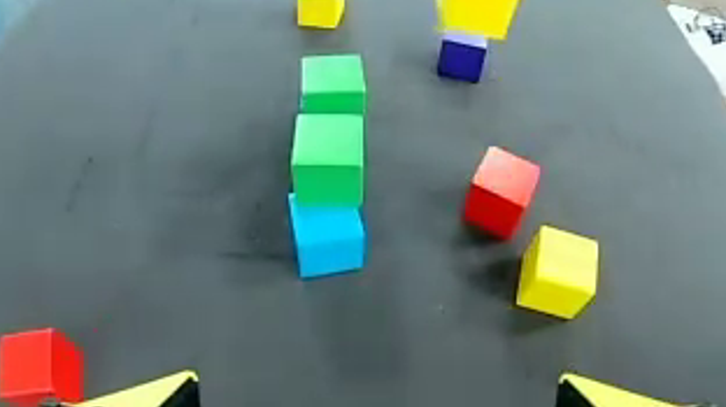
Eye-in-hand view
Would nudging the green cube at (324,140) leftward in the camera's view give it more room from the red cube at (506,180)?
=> yes
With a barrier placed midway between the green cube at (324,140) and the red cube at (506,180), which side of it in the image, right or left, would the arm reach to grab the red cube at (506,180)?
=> right
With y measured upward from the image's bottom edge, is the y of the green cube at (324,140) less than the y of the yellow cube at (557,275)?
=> no
